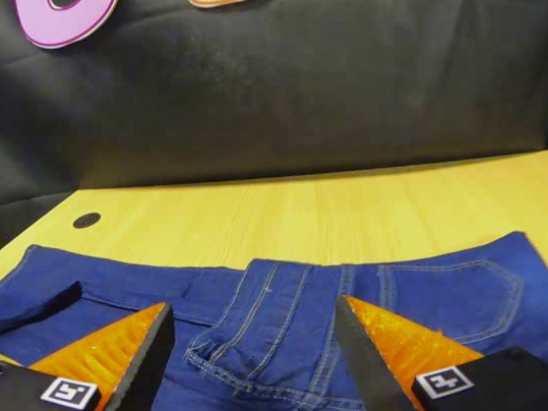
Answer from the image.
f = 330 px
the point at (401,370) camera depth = 8.8 cm
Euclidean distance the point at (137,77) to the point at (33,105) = 28.0 cm
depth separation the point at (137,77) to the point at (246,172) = 11.1 cm
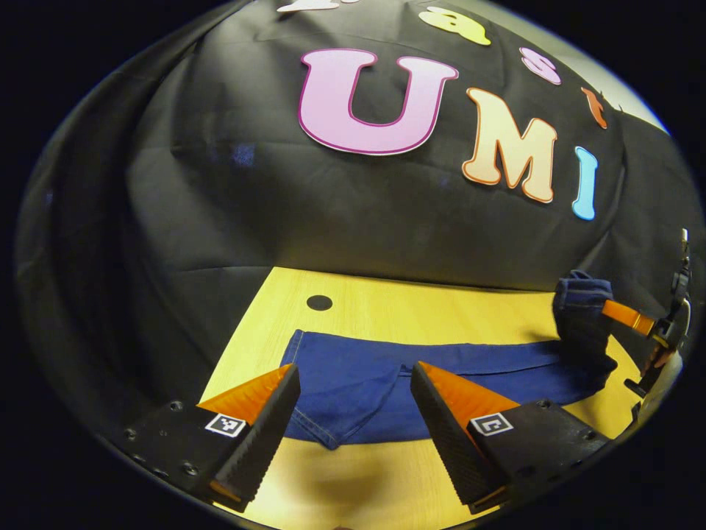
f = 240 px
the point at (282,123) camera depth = 38.8 cm
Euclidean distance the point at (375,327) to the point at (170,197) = 59.8 cm
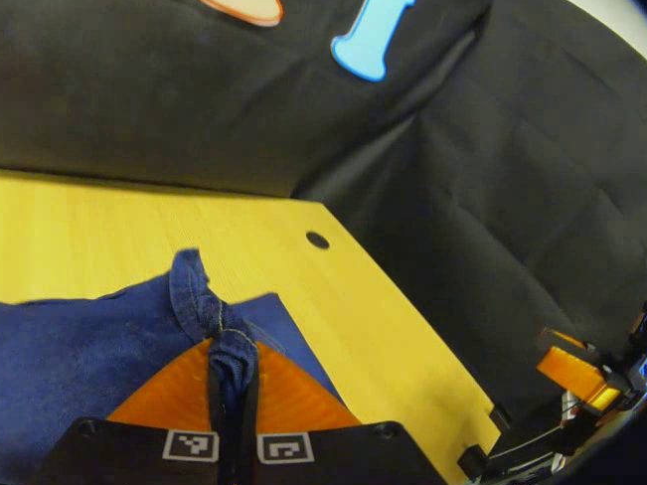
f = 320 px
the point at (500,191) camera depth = 74.0 cm
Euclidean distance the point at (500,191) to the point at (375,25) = 54.5 cm
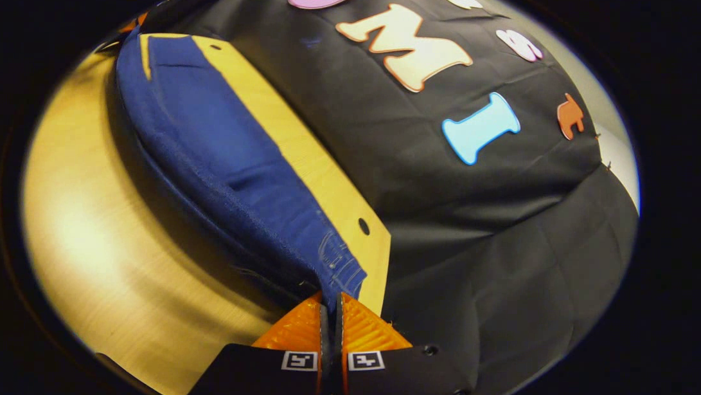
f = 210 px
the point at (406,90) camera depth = 53.9 cm
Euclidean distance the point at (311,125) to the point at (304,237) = 47.6 cm
